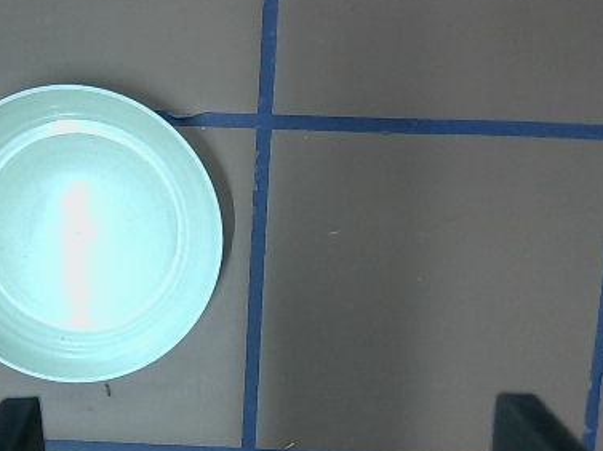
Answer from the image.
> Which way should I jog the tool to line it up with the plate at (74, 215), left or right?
left
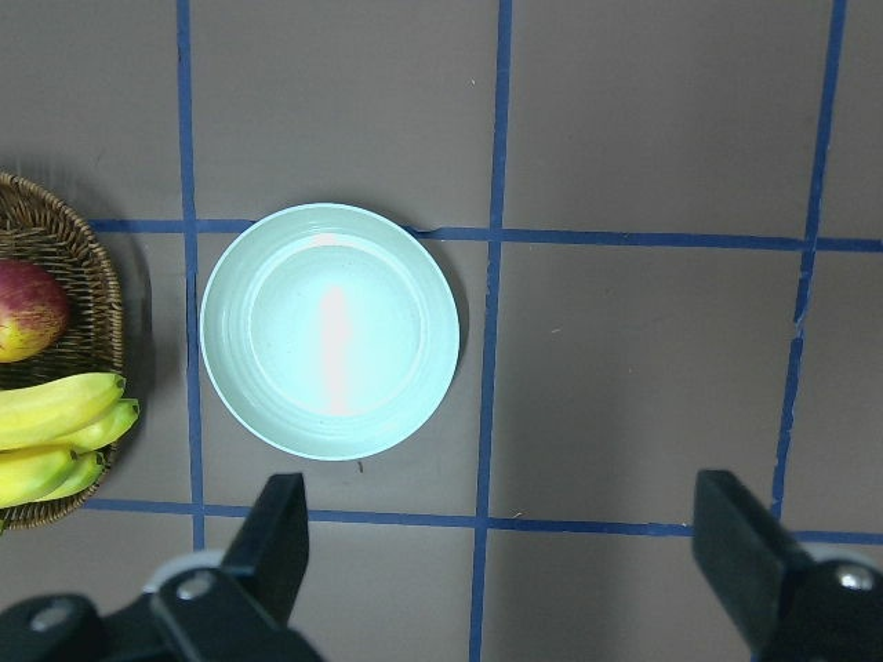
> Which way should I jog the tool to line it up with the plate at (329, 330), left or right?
left
